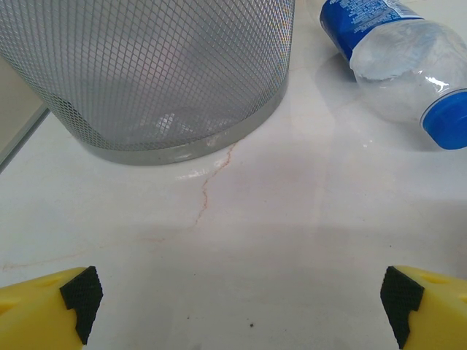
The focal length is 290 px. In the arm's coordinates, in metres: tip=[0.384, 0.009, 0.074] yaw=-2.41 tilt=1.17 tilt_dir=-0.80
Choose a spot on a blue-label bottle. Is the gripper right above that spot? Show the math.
Blue-label bottle: at (391, 62)
Going straight down, the gripper lands at: (253, 327)
Gap right in the picture ~ 0.102 m
Gap up in the picture ~ 0.140 m
Picture right, in the arm's axes = (cos(yaw), sin(yaw)) = (cos(-2.41), sin(-2.41)) = (-0.744, -0.668)
Picture up, in the arm's axes = (-sin(yaw), cos(yaw)) = (0.668, -0.744)
Move = gap right * picture right + gap up * picture up = 0.102 * (-0.744, -0.668) + 0.140 * (0.668, -0.744) = (0.018, -0.172) m
New position = tip + move = (0.384, 0.009) + (0.018, -0.172) = (0.402, -0.163) m
Length of the move = sqrt(0.018**2 + (-0.172)**2) = 0.173 m
Lined up (within 0.02 m)? 0.173 >= 0.02, so no
